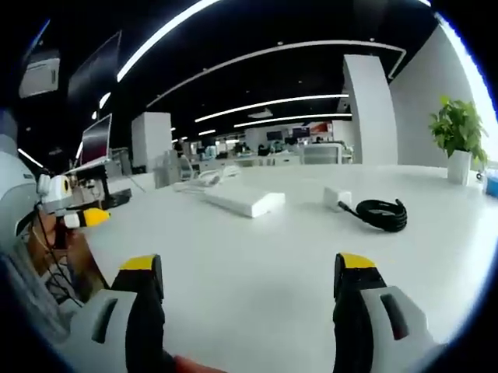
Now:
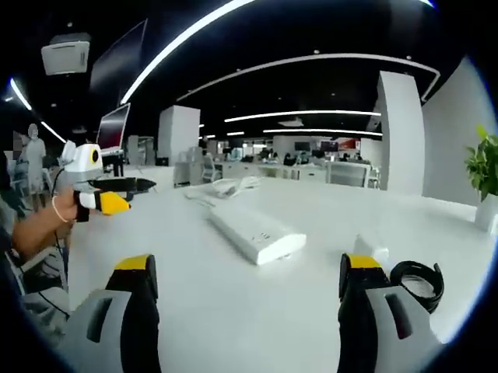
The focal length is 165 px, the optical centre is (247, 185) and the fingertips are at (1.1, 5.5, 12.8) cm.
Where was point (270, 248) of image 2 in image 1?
[259, 203]
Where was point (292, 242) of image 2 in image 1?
[276, 199]
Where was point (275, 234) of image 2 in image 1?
[261, 194]
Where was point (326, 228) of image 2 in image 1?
[302, 192]
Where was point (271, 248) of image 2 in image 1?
[260, 203]
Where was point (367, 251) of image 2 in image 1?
[333, 196]
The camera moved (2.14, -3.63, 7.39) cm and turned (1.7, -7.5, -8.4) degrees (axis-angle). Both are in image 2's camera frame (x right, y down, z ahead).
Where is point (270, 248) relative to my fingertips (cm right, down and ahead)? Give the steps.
In image 1: (259, 203)
Lens distortion: too large to triangulate
Estimated depth ≈ 20.1 cm
Right of the camera ≈ 2.9 cm
Down from the camera ≈ 8.2 cm
Offset = (right, down, depth) − fingertips = (2.9, 8.2, 20.1) − (1.1, 5.5, 12.8) = (1.8, 2.7, 7.3) cm
Between the fingers? no
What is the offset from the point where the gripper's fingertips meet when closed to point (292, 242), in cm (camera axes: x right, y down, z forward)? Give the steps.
In image 1: (276, 199)
Lens distortion: too large to triangulate
Estimated depth ≈ 22.2 cm
Right of the camera ≈ 6.5 cm
Down from the camera ≈ 8.3 cm
Offset = (right, down, depth) − fingertips = (6.5, 8.3, 22.2) − (1.1, 5.5, 12.8) = (5.4, 2.8, 9.4) cm
Between the fingers? no
